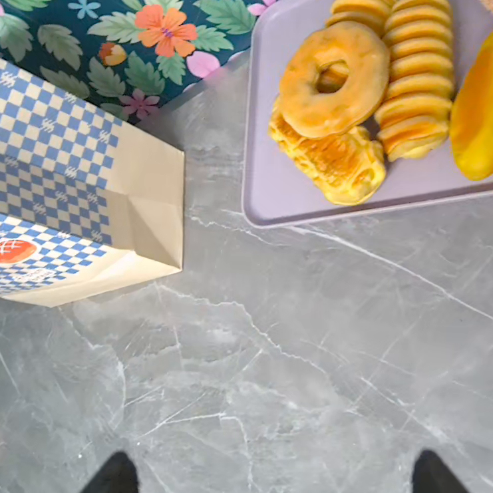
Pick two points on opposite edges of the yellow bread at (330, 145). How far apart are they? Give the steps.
Actual span ≈ 5.3 cm
Opposite edges: (303, 171), (347, 130)
Span in pixels = √((347 - 303)² + (171 - 130)²) = 60 px
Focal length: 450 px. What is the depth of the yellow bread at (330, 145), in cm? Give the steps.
Distance from the camera = focal length · actual span / span in pixels = 450 · 5.3 / 60 = 39.8 cm
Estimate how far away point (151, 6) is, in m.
0.537
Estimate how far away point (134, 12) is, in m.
0.539
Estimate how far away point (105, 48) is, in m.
0.580
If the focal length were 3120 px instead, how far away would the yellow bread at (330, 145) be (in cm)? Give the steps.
Distance from the camera = focal length · actual span / span in pixels = 3120 · 5.3 / 60 = 275.6 cm
